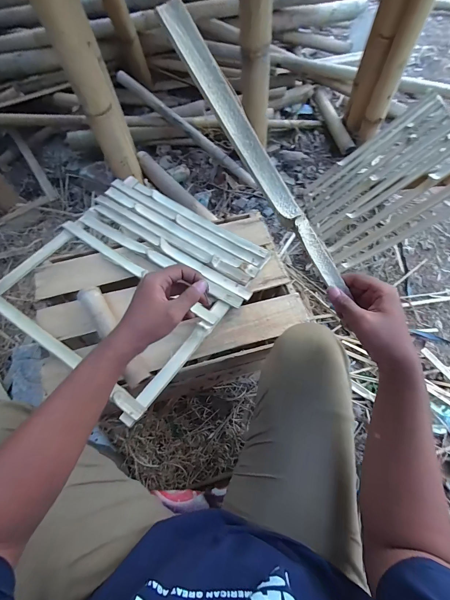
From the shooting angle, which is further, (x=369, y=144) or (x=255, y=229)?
(x=369, y=144)

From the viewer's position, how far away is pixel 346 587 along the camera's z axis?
0.35m

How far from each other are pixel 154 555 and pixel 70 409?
0.21 meters

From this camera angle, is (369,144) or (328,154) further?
(328,154)

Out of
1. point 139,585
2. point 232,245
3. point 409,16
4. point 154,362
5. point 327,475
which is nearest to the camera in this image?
point 139,585

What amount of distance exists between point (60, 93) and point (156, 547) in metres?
1.76

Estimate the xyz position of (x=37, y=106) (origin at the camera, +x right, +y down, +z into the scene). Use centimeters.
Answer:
(-88.8, -90.7, 132.7)

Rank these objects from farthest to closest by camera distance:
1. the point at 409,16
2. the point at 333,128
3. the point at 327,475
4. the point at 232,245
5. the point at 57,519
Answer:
1. the point at 333,128
2. the point at 409,16
3. the point at 232,245
4. the point at 327,475
5. the point at 57,519

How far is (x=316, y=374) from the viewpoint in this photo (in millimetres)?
448

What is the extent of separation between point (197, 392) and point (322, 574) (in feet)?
1.84

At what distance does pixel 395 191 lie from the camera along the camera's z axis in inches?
35.97

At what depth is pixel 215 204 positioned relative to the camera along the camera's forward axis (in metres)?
1.23

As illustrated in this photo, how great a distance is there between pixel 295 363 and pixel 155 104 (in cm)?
119.9

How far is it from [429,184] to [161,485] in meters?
1.11

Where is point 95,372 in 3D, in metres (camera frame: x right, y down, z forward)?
(-0.154, 0.086, 0.324)

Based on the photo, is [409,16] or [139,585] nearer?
[139,585]

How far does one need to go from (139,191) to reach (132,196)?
0.03 m

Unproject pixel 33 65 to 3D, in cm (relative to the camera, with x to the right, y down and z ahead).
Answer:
(-90.3, -110.1, 133.0)

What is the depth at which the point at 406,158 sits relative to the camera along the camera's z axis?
912 mm

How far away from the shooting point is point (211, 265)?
0.67 m

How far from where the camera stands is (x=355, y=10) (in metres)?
1.48

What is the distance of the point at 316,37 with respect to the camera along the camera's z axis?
1.71 metres

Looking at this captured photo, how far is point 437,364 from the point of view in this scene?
0.90m
